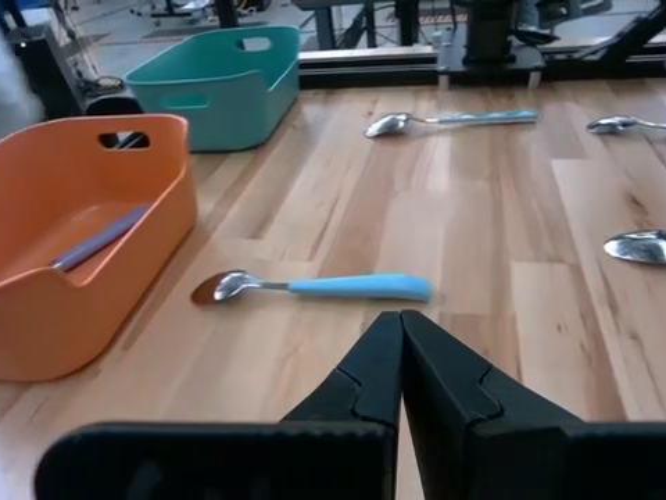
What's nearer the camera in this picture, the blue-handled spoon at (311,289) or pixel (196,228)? blue-handled spoon at (311,289)
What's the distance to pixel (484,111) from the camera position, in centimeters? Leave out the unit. 47.9
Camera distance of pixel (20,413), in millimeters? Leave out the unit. 246
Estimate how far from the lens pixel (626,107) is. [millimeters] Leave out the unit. 444
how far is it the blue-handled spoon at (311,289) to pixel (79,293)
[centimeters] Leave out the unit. 12.5
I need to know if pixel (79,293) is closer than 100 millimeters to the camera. No.
